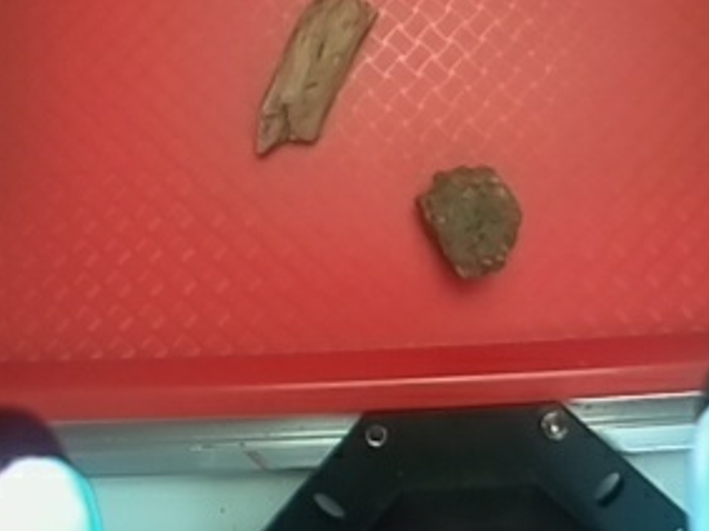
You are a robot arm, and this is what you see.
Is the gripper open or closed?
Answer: It is open.
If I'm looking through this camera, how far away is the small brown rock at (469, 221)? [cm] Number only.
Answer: 28.1
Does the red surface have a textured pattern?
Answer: Yes, it does.
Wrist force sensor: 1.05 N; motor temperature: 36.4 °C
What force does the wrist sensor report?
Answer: The wrist sensor reports a force of 1.05 N.
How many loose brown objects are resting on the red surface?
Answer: Two.
